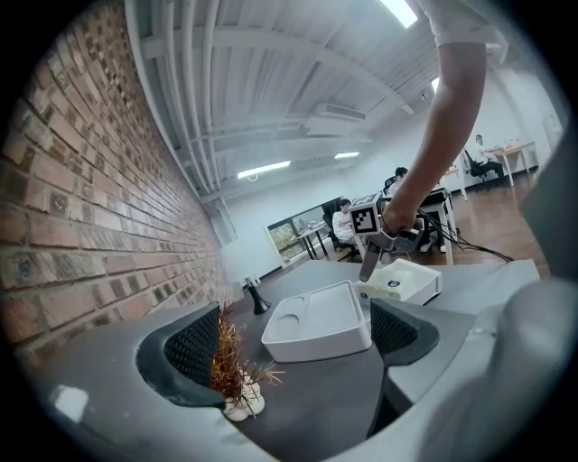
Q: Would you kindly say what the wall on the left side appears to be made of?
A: The wall on the left appears to be made of brick.
Q: Based on this photo, what's the distance between the spot near (x=315, y=319) and the point at (x=321, y=198)? Answer in metres. Roughly is fine.
A: ~4.8 m
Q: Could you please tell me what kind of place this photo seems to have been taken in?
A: It seems to be an open indoor workspace or office with desks and people seated in the background.
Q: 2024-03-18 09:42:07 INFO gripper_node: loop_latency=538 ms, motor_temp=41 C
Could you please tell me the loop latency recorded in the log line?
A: The recorded loop latency is 538 ms.
Q: Which of the point at (x=277, y=152) and the spot near (x=315, y=319) is at the front, depth-wise?
A: the spot near (x=315, y=319)
Q: What's the depth of the point at (x=321, y=198) in this frame? Answer in metres. Roughly is fine.
A: ~4.7 m
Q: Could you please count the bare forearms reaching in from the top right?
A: Just one.
